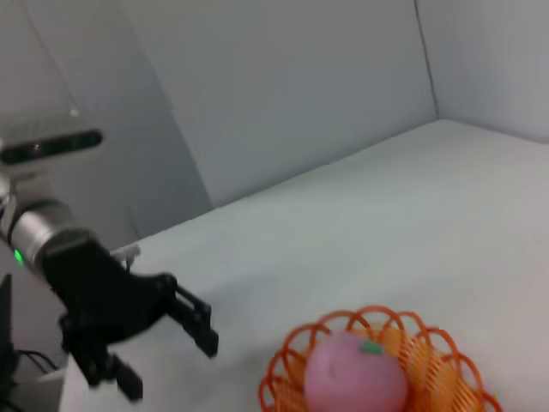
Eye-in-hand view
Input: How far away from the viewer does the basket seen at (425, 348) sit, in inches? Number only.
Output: 13.2
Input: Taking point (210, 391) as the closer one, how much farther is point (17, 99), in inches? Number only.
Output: 26.8
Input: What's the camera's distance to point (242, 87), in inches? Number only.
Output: 30.7
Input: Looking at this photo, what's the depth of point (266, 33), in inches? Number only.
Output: 29.9
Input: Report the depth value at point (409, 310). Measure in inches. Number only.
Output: 16.8
